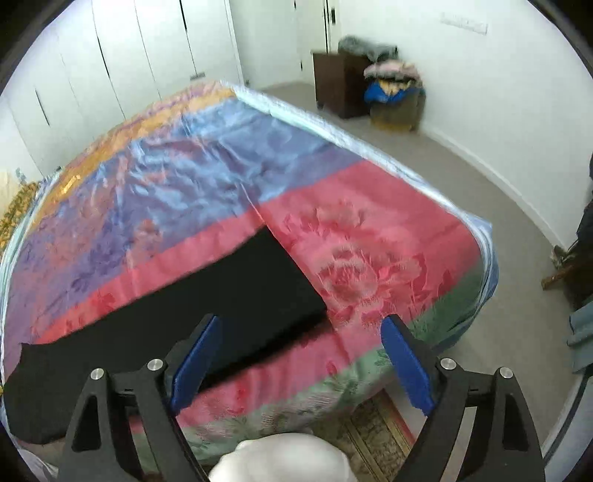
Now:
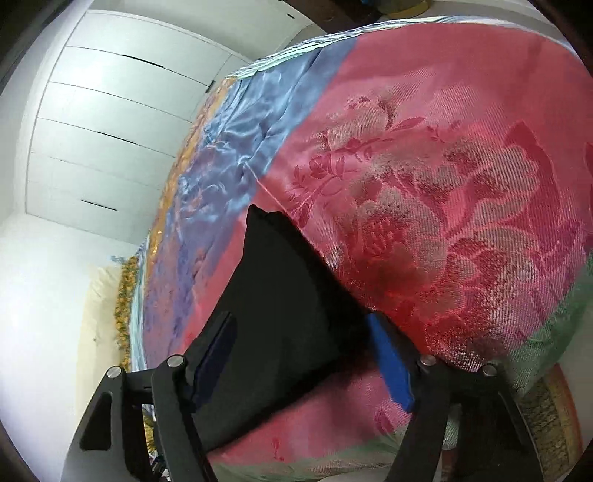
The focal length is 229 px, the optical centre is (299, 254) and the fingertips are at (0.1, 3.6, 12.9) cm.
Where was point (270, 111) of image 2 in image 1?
[270, 156]
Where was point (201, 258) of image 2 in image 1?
[149, 231]
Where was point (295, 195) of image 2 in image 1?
[284, 231]
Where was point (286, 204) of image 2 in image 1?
[276, 233]
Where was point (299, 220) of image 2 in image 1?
[285, 247]
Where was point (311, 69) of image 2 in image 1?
[320, 154]
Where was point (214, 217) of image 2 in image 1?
[181, 205]
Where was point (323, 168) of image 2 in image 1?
[311, 227]
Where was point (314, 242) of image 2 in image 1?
[298, 264]
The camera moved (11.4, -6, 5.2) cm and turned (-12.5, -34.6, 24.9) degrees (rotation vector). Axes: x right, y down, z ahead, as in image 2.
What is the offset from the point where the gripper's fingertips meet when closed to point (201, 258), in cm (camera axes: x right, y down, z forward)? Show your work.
In image 1: (149, 231)
Lens distortion: too large to triangulate
Depth by eye ~ 33.7 cm
Right of the camera ~ -15.4 cm
Down from the camera ~ 0.6 cm
Offset = (right, down, depth) - fingertips = (-15.4, 0.6, 33.7) - (0.1, 3.6, 12.9) = (-15.5, -3.0, 20.8) cm
Would closing now pinch that exact spot? no
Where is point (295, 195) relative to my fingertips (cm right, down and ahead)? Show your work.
In image 1: (284, 231)
Lens distortion: small
Corrected for the turn = (284, 231) rotated by (12.5, 34.6, -24.9) degrees = (410, 147)
Disparity in x = 410 - 295 = 115 px
Pixels from centre = 410 - 299 = 111 px
Depth = (focal length * move right - pixels from centre * move ahead) / disparity = (229 * 11.4 - 111 * 5.2) / 115 = (2610.6 - 577.2) / 115 = 2033.4 / 115 = 17.7 cm
Right of the camera ~ -0.4 cm
Down from the camera ~ -4.7 cm
Offset = (right, down, depth) - fingertips = (-0.4, -4.7, 17.7) - (0.1, 3.6, 12.9) = (-0.5, -8.3, 4.8) cm
Would closing now pinch that exact spot? no
